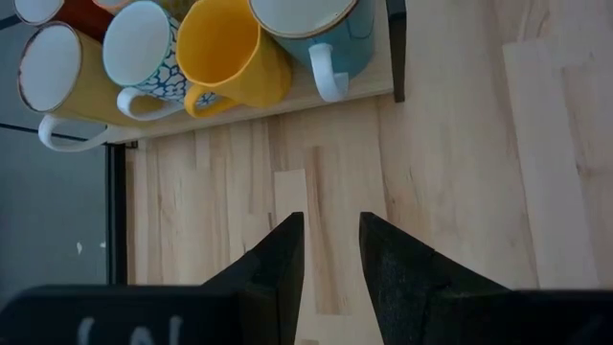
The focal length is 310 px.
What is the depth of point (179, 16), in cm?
33.5
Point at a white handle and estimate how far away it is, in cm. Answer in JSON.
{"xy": [330, 81], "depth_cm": 24.1}
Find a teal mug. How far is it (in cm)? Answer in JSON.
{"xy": [327, 37], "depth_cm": 22.8}
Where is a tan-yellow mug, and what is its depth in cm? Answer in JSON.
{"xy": [226, 66], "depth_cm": 32.9}
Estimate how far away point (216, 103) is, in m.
0.336
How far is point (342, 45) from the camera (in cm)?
24.5
